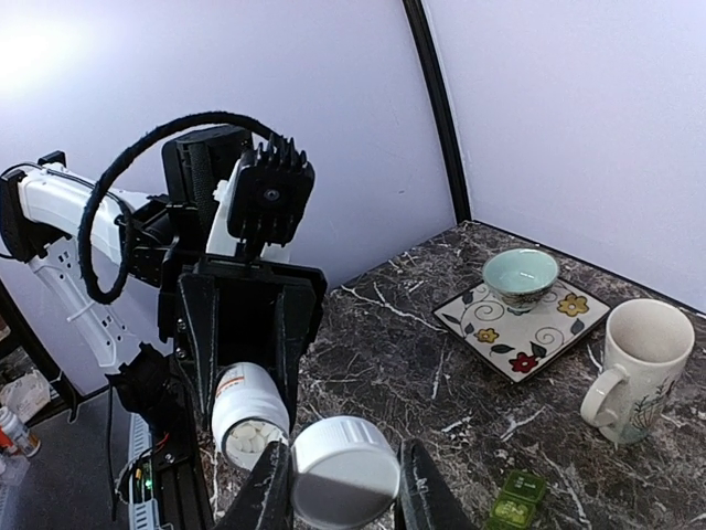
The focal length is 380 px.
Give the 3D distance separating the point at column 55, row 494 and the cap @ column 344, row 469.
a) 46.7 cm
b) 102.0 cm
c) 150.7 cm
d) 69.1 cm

d

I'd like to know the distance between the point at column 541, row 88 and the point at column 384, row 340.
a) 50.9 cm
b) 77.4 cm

a

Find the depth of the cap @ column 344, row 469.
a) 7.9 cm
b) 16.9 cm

a

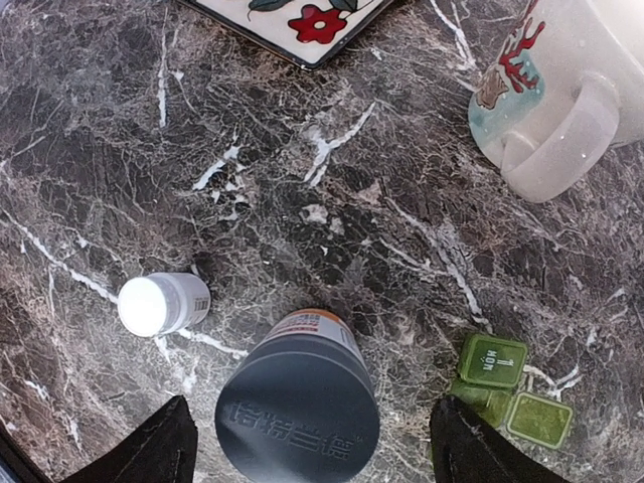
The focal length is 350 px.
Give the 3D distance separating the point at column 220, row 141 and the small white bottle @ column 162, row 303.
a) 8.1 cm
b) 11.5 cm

b

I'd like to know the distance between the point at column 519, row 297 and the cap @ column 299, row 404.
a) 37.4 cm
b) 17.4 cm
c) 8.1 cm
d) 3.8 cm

b

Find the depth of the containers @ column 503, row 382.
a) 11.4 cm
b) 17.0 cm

b

